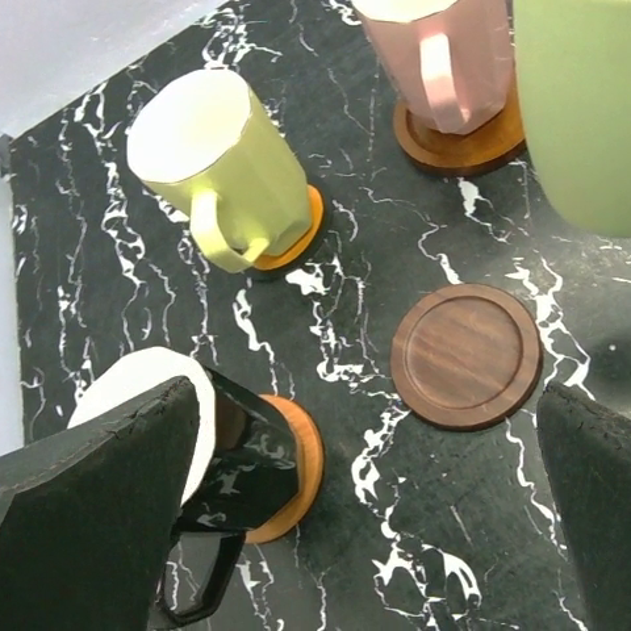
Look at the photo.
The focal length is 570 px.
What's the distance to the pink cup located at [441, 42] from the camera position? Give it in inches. 11.6 inches
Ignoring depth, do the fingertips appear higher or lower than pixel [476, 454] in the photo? higher
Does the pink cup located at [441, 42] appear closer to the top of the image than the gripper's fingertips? yes
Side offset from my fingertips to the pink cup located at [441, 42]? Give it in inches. 1.4 inches to the right
